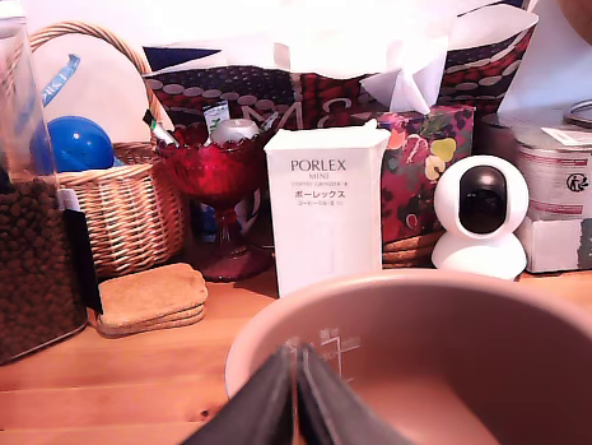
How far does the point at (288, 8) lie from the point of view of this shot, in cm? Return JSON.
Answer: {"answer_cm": 63.7}
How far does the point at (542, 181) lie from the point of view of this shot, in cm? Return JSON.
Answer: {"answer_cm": 45.3}
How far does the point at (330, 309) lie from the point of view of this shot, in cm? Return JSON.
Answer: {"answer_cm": 26.6}
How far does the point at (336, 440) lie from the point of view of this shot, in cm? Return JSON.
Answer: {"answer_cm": 8.8}
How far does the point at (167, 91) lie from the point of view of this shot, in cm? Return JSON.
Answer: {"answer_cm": 50.5}
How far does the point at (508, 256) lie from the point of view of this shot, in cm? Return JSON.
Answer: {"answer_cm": 45.0}
